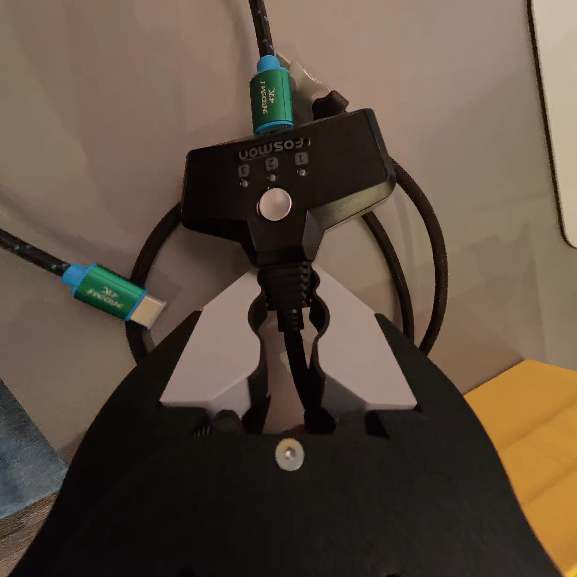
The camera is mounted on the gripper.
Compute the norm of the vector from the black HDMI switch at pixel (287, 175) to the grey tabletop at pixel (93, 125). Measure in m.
0.107 m
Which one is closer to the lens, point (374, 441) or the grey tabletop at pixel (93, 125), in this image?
Point (374, 441)
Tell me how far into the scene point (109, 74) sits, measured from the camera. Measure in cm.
12.2 cm
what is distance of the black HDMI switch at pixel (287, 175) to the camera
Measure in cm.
10.4 cm
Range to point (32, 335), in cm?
12.9 cm
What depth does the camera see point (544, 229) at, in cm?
21.4 cm
